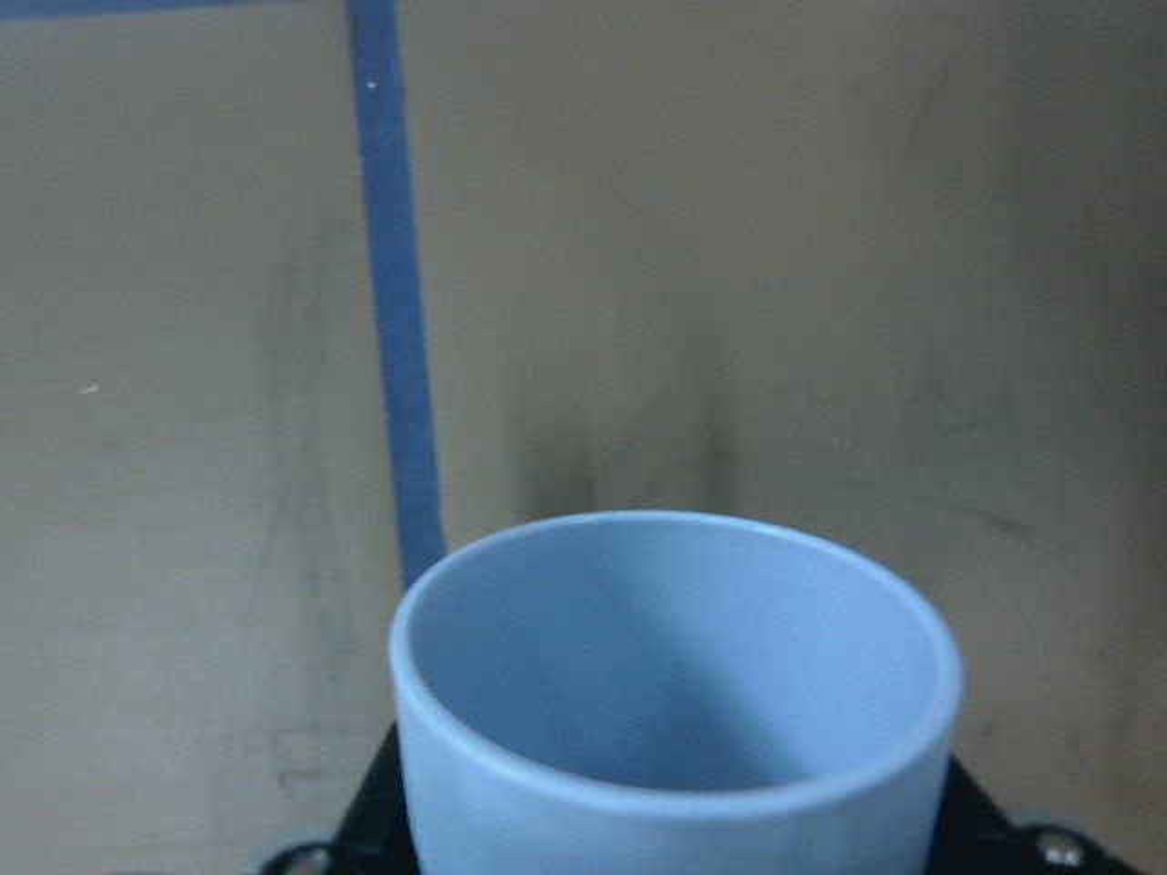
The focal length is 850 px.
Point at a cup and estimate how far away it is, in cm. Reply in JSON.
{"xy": [642, 691], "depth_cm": 15.9}
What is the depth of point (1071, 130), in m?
0.18
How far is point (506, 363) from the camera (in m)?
0.18
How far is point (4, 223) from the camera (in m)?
0.17
